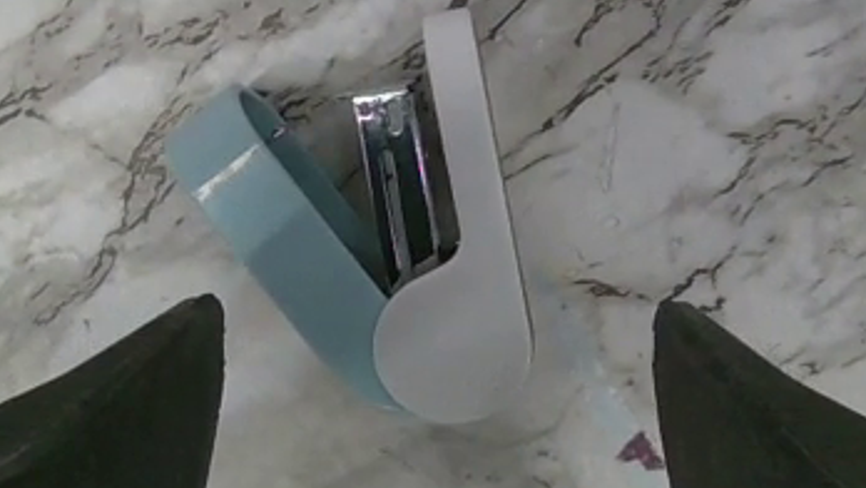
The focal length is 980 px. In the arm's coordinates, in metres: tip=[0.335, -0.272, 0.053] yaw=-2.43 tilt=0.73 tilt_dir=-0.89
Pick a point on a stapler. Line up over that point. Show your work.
Stapler: at (409, 297)
Going straight down, the gripper lands at: (437, 307)
Gap right in the picture ≈ -0.004 m
Gap up in the picture ≈ 0.001 m
Picture right, in the arm's axes = (cos(yaw), sin(yaw)) = (cos(-2.43), sin(-2.43)) = (-0.757, -0.653)
Picture up, in the arm's axes = (-sin(yaw), cos(yaw)) = (0.653, -0.757)
Move = gap right × picture right + gap up × picture up = -0.004 × (-0.757, -0.653) + 0.001 × (0.653, -0.757) = (0.004, 0.002) m
Target = tip + move = (0.335, -0.272) + (0.004, 0.002) = (0.339, -0.270) m
Length of the move = √(0.004² + 0.002²) = 0.004 m
Lined up already (within 0.02 m)? 0.004 < 0.02, so yes
